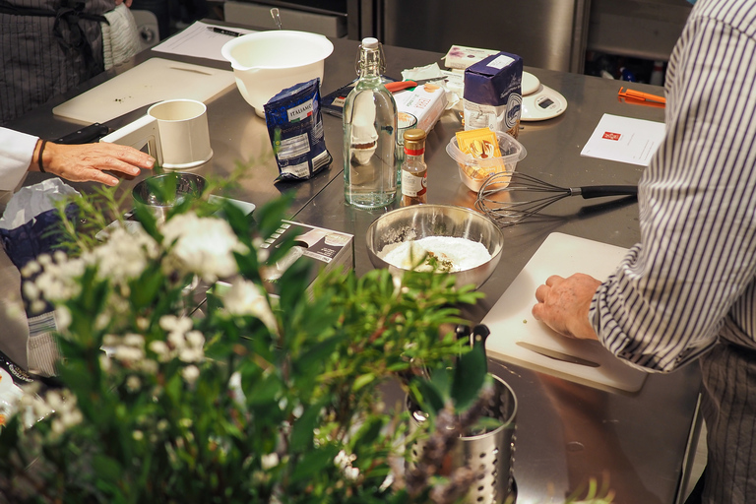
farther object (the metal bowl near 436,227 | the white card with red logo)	The white card with red logo
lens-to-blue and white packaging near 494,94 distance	2.27 metres
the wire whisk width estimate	0.08 metres
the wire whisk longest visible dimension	0.33 metres
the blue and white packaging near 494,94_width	0.12 metres
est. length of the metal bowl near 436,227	0.25 metres
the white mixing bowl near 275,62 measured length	0.23 metres
